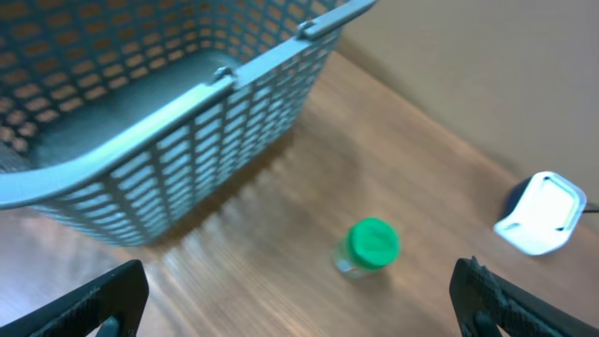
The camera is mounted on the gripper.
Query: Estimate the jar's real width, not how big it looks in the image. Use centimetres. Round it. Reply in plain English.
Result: The jar is approximately 6 centimetres in width.
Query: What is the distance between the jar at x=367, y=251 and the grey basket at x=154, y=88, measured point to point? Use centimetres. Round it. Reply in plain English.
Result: The segment joining the jar at x=367, y=251 and the grey basket at x=154, y=88 has a length of 43 centimetres.
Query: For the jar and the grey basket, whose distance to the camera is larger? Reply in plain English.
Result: Ranking the jar and the grey basket by depth, the farther comes out as the grey basket.
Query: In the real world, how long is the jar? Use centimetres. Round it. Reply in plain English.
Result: From one end to the other, the jar is roughly 10 centimetres.
